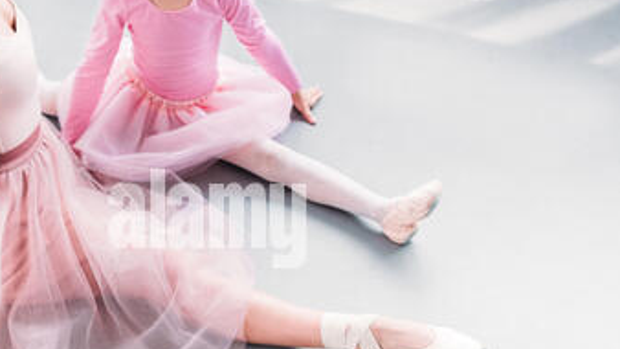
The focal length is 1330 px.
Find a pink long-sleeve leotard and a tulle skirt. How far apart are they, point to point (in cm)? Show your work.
Pink long-sleeve leotard: pixel (171, 43), depth: about 237.1 cm
Tulle skirt: pixel (177, 123), depth: about 247.4 cm
Offset across the image: about 13.5 cm
Depth offset = 247.4 - 237.1 = 10.3 cm
Total distance = sqrt(offset across the image^2 + depth offset^2) = sqrt(13.5^2 + 10.3^2) = 17.0 cm
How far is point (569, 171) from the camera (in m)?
2.534
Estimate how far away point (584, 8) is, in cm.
287.1
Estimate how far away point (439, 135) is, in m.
2.603
